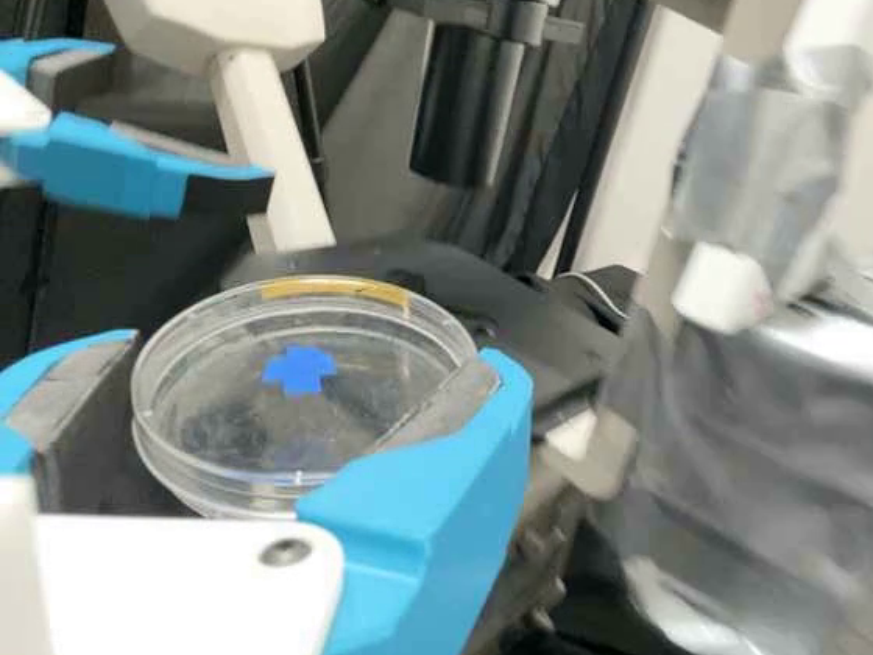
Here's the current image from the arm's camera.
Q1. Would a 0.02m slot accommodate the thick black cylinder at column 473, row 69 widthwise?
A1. no

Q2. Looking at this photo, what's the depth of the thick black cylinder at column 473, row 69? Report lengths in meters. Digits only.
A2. 0.317

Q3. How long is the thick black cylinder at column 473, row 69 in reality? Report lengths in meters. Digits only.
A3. 0.069

